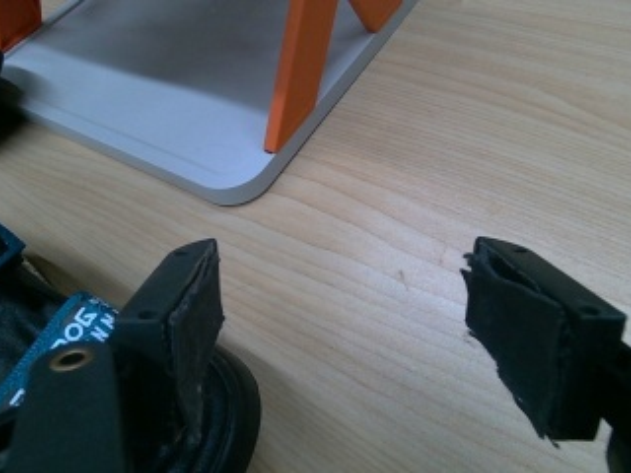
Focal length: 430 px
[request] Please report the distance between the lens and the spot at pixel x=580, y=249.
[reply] 6.9in
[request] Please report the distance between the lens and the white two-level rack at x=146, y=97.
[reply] 9.8in
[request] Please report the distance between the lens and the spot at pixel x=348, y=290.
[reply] 7.0in
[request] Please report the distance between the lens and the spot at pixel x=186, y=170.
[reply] 8.2in
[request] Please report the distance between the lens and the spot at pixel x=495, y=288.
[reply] 3.5in
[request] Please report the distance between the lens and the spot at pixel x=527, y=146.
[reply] 8.1in
